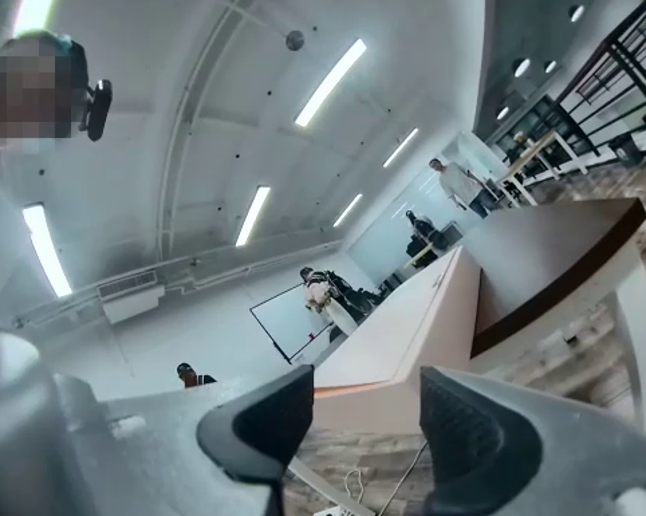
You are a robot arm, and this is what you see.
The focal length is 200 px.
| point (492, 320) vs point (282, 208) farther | point (282, 208) |
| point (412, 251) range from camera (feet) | 16.0 |
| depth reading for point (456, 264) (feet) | 0.9 |
